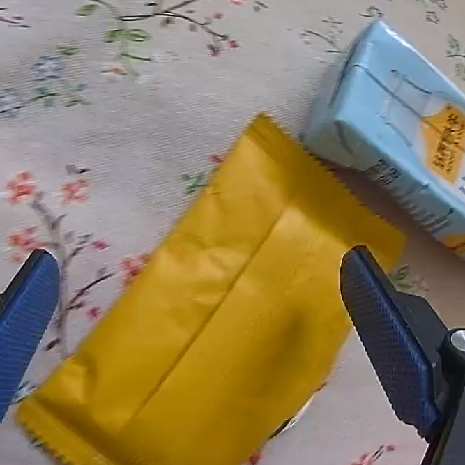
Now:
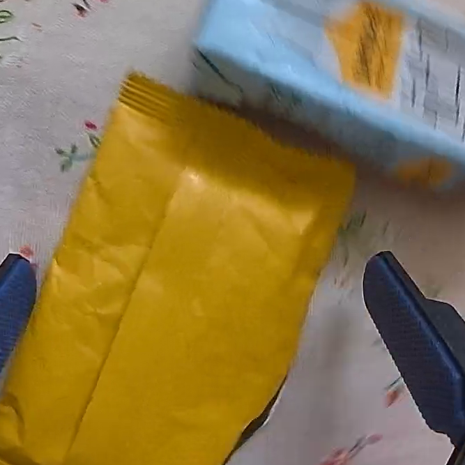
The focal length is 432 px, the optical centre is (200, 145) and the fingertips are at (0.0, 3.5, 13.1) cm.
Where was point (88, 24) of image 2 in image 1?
[219, 65]
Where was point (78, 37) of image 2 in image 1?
[209, 75]
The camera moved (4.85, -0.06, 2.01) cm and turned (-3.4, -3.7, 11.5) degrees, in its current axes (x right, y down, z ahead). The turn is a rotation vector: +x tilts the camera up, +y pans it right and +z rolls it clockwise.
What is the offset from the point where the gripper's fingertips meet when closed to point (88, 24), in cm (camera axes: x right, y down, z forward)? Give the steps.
Same point in image 1: (219, 65)
Lens distortion: small
Without the rotation = (219, 65) rotated by (3.4, 3.7, -11.5) degrees = (228, 33)
Shift in x = 228 − 88 = 140 px
Pixels from centre = 228 − 200 = 28 px
Depth = (focal length × move right − pixels from centre × move ahead) ÷ shift = (432 × 4.85 − 28 × 2.01) ÷ 140 = (2095.2 − 56.28) ÷ 140 = 2038.92 ÷ 140 = 14.6 cm
Right of the camera ≈ -4.0 cm
Down from the camera ≈ -4.3 cm
From the fingertips = (right, down, depth) − fingertips = (-4.0, -4.3, 14.6) − (0.0, 3.5, 13.1) = (-4.0, -7.8, 1.5) cm
If I closed now, would that point be between the fingertips? no
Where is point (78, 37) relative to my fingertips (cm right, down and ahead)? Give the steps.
Same point in image 1: (209, 75)
Lens distortion: small
Without the rotation = (209, 75) rotated by (3.4, 3.7, -11.5) degrees = (220, 45)
Shift in x = 220 − 78 = 142 px
Pixels from centre = 220 − 200 = 20 px
Depth = (focal length × move right − pixels from centre × move ahead) ÷ shift = (432 × 4.85 − 20 × 2.01) ÷ 142 = (2095.2 − 40.2) ÷ 142 = 2055 ÷ 142 = 14.5 cm
Right of the camera ≈ -4.3 cm
Down from the camera ≈ -3.8 cm
From the fingertips = (right, down, depth) − fingertips = (-4.3, -3.8, 14.5) − (0.0, 3.5, 13.1) = (-4.3, -7.3, 1.4) cm
If I closed now, would that point be between the fingertips? no
